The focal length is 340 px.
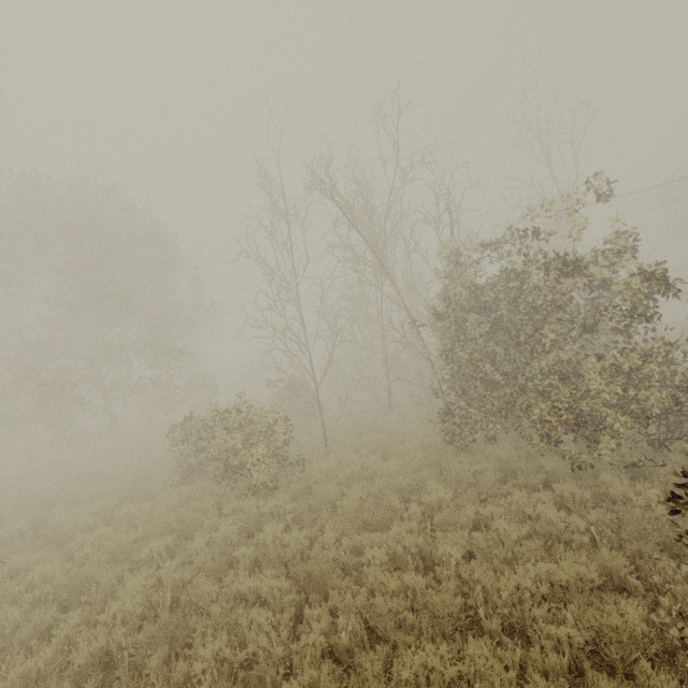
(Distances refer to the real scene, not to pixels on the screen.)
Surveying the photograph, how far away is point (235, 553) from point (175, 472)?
272 inches

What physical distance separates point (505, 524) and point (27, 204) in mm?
23358

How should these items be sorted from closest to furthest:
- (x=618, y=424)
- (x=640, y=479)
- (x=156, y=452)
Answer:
(x=618, y=424) → (x=640, y=479) → (x=156, y=452)

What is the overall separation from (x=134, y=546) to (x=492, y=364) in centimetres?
940

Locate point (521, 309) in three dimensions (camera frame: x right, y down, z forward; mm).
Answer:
(4105, -806, 7938)

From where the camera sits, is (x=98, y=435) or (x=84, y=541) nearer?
(x=84, y=541)

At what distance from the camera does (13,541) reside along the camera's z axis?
8.67 metres

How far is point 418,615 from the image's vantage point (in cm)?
477

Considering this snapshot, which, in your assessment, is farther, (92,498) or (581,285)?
(92,498)

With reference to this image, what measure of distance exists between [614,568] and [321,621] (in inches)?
169

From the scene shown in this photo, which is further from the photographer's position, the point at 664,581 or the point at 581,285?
the point at 581,285

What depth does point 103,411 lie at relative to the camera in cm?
1703

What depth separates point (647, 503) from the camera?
664 centimetres

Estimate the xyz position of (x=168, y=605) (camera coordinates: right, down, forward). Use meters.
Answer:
(-2.88, 4.29, 5.64)

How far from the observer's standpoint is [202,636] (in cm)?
460

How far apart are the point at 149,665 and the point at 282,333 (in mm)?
9058

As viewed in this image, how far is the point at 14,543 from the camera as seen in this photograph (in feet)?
28.5

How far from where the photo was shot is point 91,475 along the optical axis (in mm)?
12625

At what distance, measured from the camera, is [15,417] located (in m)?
18.4

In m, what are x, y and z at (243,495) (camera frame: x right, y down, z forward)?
(-2.65, 3.98, 9.06)

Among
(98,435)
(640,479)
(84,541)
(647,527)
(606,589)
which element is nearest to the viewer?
(606,589)

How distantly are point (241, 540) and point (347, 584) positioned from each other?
2880mm

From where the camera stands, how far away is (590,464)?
21.8 feet
